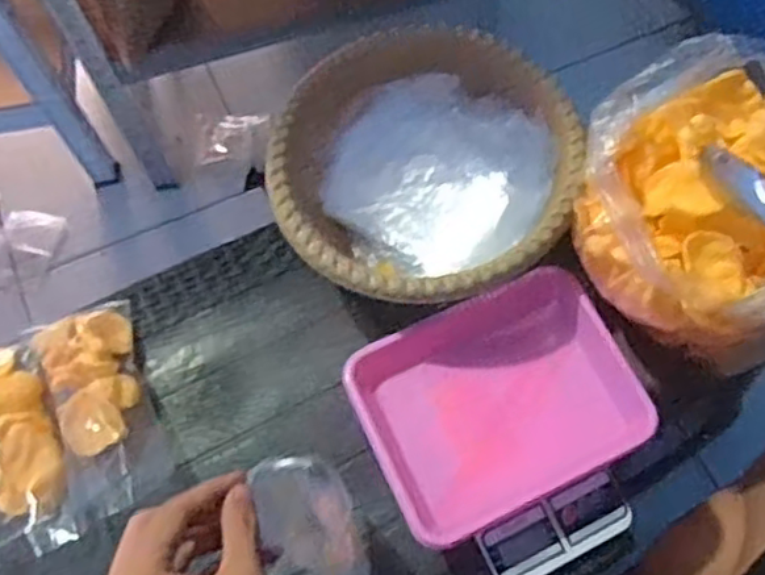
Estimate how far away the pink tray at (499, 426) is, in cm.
69.3
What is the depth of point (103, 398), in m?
0.683
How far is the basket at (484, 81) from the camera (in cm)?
74.4
